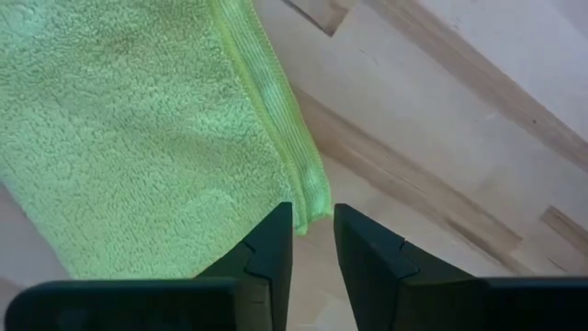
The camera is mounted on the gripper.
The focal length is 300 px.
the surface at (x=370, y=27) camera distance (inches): 6.5
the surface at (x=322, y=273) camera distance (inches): 7.6
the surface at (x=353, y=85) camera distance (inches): 6.7
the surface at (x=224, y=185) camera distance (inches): 6.7
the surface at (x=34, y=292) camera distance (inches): 1.3
